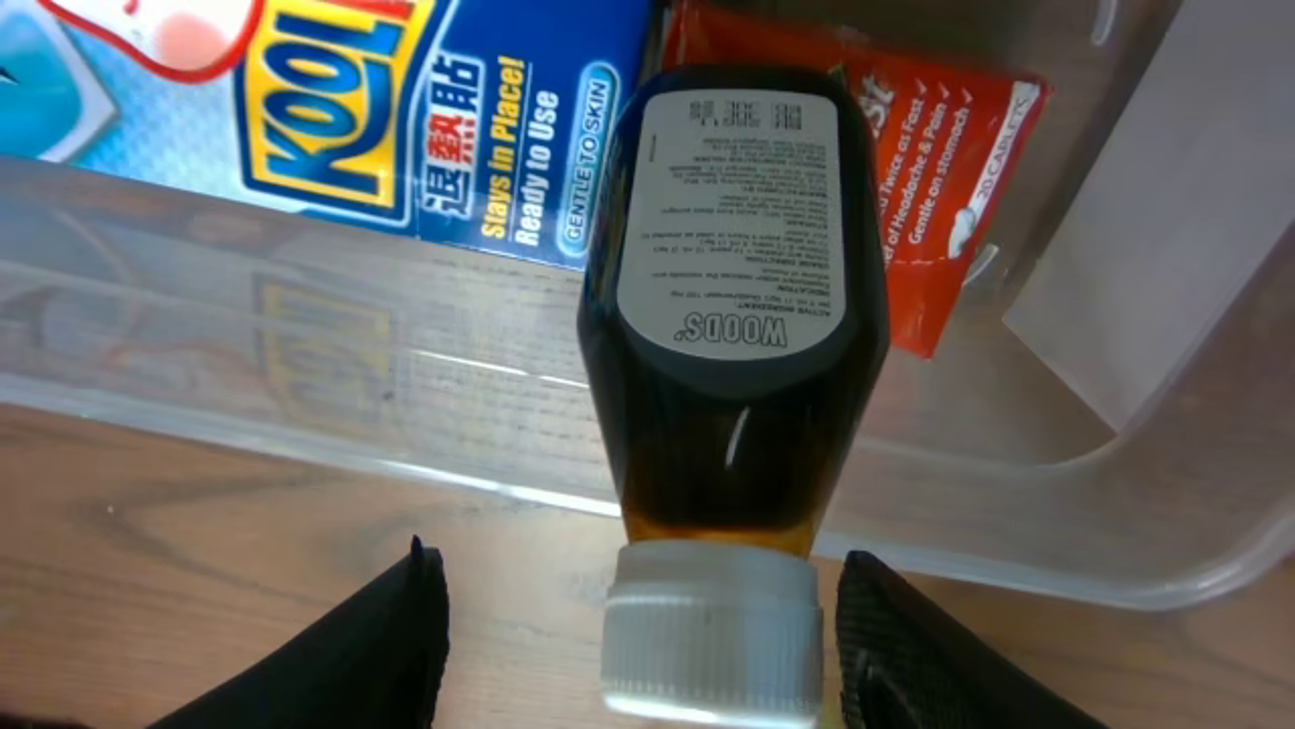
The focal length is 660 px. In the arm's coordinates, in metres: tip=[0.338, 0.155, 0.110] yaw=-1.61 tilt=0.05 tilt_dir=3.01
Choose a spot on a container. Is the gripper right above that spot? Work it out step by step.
Container: pixel (223, 322)
Where the gripper would land: (640, 602)
Error right in the picture ≈ -0.125 m
Error up in the picture ≈ -0.005 m, ignoring height (the point only appears above the landing spot because of the viewpoint)
Picture right, in the arm's axes = (cos(yaw), sin(yaw)) = (cos(-1.61), sin(-1.61)) = (-0.039, -0.999)
Picture up, in the arm's axes = (-sin(yaw), cos(yaw)) = (0.999, -0.039)
Move = error right · picture right + error up · picture up = -0.125 · (-0.039, -0.999) + (-0.005) · (0.999, -0.039) = (0.000, 0.125) m
New position = tip + move = (0.338, 0.155) + (0.000, 0.125) = (0.338, 0.280) m
Length of the move = √(0.000² + 0.125²) = 0.125 m
Lined up (within 0.02 m)? 0.125 ≥ 0.02, so no
